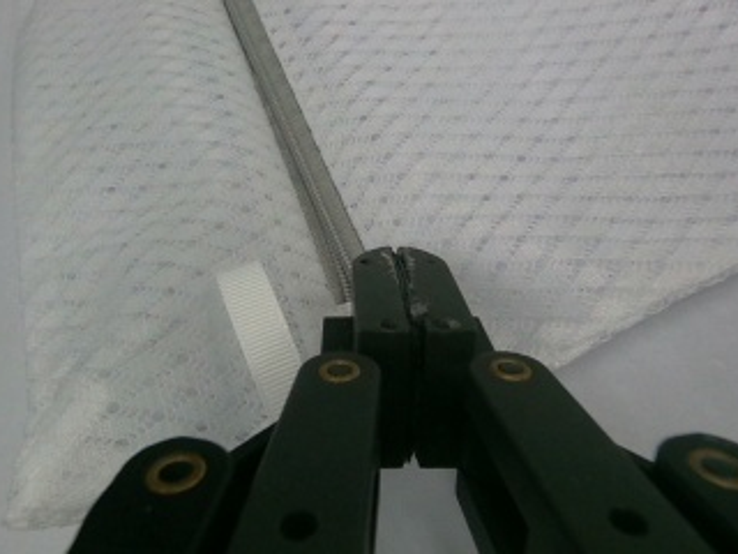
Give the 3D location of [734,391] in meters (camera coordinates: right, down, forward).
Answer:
(0.070, 0.022, 0.096)

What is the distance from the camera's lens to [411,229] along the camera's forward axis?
0.112 metres

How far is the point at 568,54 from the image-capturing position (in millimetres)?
135

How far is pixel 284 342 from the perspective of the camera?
0.086 m

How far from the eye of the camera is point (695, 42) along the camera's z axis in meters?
0.128

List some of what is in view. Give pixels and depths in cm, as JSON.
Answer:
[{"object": "small white ribbed loop tag", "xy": [257, 322], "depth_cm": 8.7}]

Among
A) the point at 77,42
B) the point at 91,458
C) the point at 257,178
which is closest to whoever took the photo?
the point at 91,458

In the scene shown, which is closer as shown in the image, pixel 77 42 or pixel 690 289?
pixel 690 289

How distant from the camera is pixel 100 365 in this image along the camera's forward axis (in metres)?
0.096

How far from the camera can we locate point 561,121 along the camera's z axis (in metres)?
0.127

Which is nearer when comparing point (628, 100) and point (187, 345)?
point (187, 345)

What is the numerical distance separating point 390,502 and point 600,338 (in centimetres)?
5.5

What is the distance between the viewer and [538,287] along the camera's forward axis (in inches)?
3.89

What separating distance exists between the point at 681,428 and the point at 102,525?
0.321 ft

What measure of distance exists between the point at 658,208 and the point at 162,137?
119 millimetres

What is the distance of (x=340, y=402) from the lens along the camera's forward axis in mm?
63

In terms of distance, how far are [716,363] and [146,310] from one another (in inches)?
4.46

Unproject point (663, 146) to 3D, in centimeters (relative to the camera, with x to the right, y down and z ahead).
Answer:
(7.0, -3.1, 11.9)
